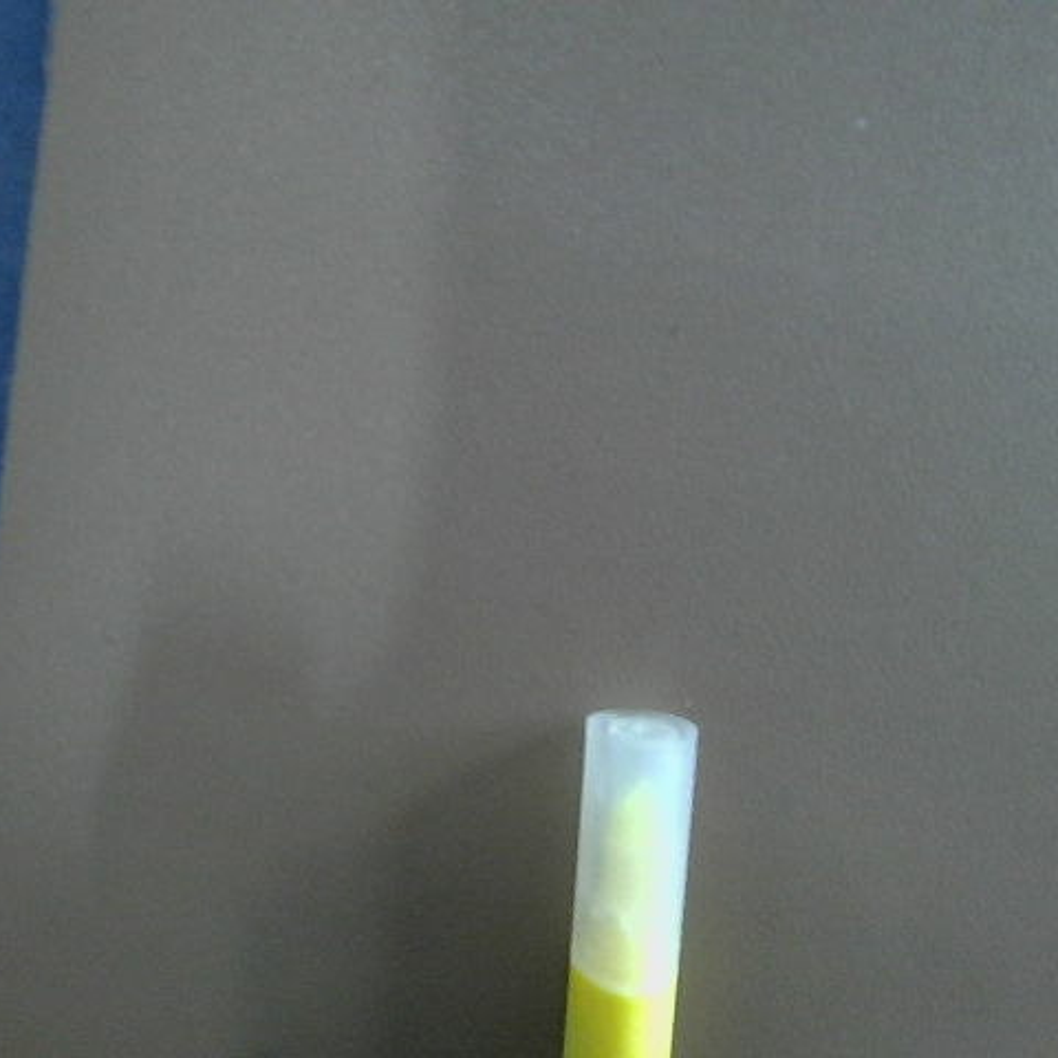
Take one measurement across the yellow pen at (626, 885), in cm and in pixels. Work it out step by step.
Physical span ≈ 1.5 cm
Edge pixels: (577, 882), (684, 889)
Apparent span = sqrt((684 - 577)^2 + (889 - 882)^2) = 107 px
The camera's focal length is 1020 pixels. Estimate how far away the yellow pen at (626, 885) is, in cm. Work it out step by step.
Distance = focal length * physical span / apparent span = 1020 * 1.5 / 107 = 14.3 cm
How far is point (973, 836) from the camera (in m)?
0.153
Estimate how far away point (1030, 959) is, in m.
0.155
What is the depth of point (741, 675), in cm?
15.0
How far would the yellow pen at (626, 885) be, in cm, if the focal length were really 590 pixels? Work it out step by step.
Distance = focal length * physical span / apparent span = 590 * 1.5 / 107 = 8.3 cm
